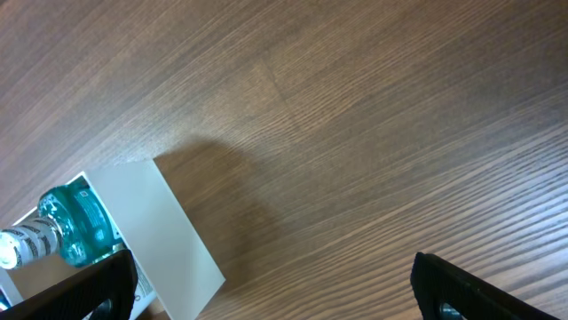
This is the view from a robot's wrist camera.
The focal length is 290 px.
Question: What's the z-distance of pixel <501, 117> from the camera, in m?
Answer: 0.281 m.

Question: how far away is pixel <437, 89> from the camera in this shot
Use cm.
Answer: 29.1 cm.

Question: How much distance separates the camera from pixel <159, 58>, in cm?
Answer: 35.7 cm.

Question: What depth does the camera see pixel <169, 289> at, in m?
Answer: 0.288 m.

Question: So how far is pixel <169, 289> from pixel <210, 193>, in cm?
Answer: 11.7 cm.

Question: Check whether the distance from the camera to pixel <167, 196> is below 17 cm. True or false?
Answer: False.

